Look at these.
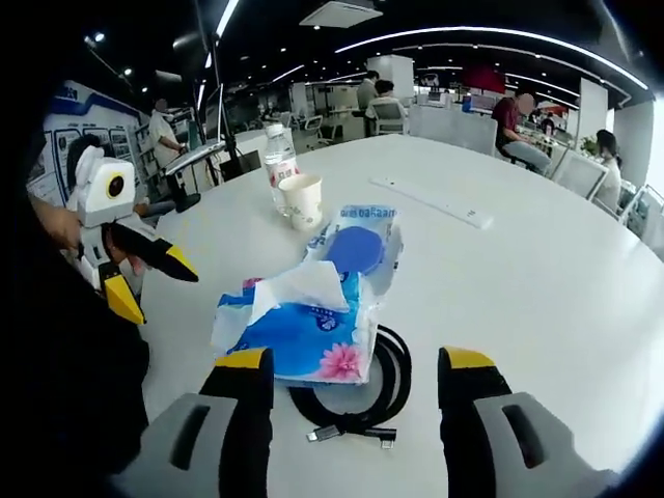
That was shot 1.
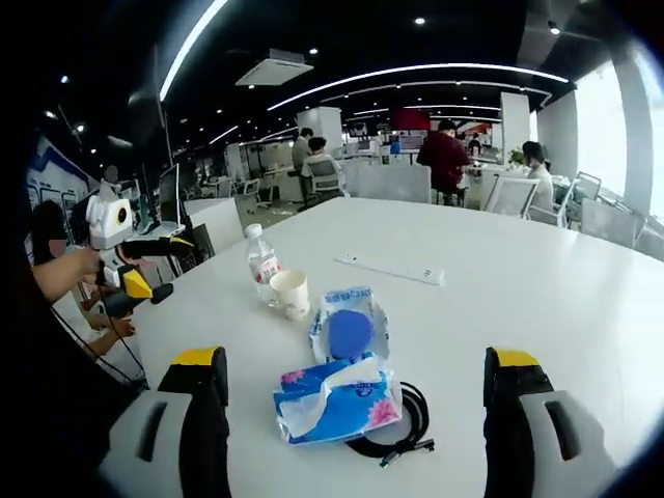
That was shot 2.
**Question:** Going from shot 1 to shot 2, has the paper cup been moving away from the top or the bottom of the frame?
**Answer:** the top

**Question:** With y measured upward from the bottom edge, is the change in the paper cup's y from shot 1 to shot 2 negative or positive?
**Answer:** negative

